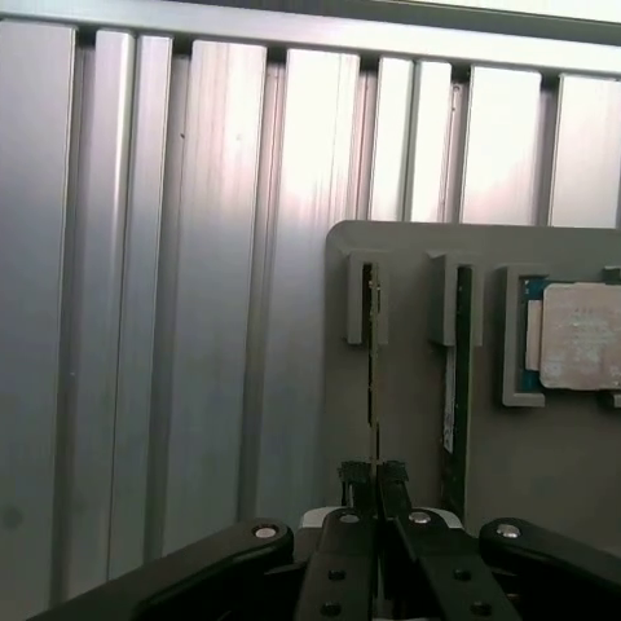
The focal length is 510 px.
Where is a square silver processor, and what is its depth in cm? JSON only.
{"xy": [586, 324], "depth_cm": 20.5}
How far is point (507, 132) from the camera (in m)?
0.22
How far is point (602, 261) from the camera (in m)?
0.22
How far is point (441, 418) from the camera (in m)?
0.22
